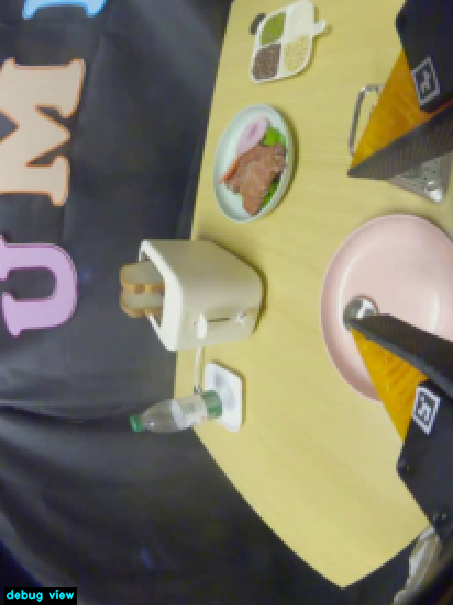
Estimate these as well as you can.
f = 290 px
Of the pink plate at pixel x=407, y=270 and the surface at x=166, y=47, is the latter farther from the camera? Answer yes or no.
yes
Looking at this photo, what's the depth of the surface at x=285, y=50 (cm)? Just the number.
31.1
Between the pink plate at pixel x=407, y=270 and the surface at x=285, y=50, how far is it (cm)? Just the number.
39.0
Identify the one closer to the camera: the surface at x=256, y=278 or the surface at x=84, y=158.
surface at x=256, y=278
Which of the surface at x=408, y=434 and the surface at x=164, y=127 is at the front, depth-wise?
surface at x=408, y=434
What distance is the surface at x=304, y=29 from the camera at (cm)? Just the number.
26.8
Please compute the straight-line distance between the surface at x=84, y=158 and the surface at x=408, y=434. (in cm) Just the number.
72.9
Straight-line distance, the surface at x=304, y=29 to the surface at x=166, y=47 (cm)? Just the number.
42.3
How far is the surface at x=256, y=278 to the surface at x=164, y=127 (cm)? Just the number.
46.9
